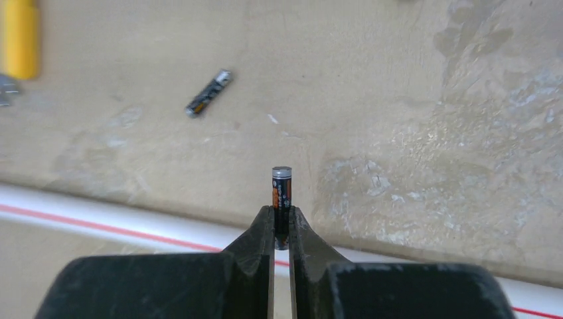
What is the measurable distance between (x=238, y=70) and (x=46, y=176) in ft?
0.593

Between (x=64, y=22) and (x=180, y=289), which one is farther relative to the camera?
(x=64, y=22)

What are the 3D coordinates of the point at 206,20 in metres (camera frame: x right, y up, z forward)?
(-0.059, 0.104, 0.210)

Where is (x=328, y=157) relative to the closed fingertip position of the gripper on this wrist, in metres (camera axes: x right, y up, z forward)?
(0.031, 0.030, 0.057)

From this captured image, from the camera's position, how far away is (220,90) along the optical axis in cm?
20.8

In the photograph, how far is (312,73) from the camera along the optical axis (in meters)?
0.203

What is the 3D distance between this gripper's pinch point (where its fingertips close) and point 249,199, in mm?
71

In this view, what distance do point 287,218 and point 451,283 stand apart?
0.093 metres

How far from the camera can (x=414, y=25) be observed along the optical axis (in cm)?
19.3

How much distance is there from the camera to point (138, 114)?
22.1cm

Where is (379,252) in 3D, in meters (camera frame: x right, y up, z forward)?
(0.066, -0.063, 0.204)

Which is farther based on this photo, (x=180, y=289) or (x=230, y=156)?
(x=230, y=156)

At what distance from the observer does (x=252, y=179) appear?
213 millimetres

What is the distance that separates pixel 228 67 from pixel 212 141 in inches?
2.17

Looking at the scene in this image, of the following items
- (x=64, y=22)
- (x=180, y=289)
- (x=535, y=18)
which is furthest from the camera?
(x=64, y=22)

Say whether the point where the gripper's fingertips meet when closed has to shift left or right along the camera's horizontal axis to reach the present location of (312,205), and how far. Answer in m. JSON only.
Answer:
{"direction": "right", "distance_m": 0.020}

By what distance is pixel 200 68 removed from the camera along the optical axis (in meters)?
0.213

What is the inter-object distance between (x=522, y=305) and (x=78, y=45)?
35.6 cm

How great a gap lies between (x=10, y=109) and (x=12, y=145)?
0.096 feet

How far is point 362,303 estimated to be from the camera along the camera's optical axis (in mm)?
30

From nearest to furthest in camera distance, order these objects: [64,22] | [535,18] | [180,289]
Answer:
[180,289], [535,18], [64,22]

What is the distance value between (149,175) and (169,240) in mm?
57

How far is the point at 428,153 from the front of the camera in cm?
19.7

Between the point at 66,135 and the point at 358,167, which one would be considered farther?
the point at 66,135

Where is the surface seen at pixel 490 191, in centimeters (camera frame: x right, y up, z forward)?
(13.8, -1.9, 19.3)

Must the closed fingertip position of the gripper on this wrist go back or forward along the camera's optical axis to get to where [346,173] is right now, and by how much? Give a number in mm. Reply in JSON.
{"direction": "forward", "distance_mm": 56}

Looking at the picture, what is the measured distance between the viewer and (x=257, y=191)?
213 millimetres
